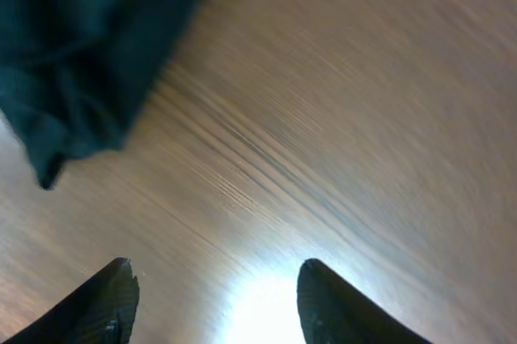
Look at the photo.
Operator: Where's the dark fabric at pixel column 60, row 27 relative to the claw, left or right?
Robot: left
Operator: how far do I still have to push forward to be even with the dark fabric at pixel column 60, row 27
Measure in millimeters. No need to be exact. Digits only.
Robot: 173
